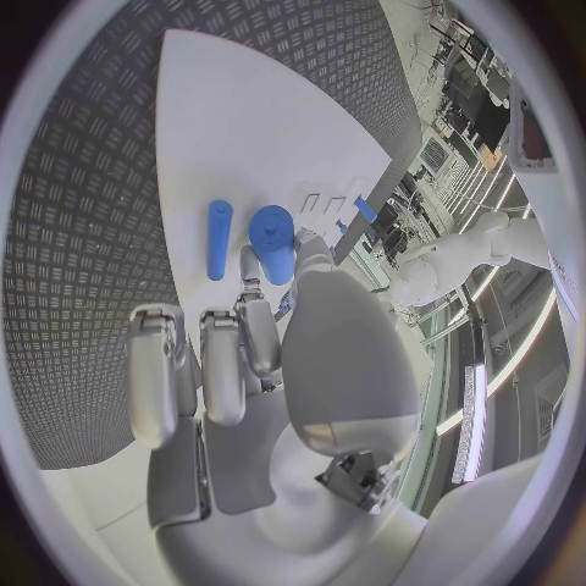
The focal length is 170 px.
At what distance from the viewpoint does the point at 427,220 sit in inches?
23.65

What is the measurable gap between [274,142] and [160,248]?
0.091m

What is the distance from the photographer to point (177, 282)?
0.375 ft

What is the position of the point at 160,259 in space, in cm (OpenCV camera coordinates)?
(-8.4, -1.8, 9.0)

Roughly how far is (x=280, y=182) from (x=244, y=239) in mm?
50

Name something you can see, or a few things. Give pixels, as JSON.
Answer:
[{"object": "short blue cylinder", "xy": [272, 242]}]

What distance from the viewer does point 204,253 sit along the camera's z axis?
0.117 meters

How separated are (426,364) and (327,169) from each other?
59.26 inches

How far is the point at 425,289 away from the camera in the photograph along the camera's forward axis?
11.39 inches

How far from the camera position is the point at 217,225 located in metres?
0.089

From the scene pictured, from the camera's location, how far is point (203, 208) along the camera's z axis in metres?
0.090

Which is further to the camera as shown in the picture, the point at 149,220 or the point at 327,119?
the point at 327,119

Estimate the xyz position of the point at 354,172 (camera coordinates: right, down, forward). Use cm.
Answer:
(9.4, -13.3, 19.5)

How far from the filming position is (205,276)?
13.6 centimetres

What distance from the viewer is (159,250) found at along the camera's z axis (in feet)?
0.280

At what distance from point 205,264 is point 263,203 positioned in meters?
0.062

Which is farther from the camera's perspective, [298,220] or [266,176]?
[298,220]

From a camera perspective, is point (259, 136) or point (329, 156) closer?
point (259, 136)
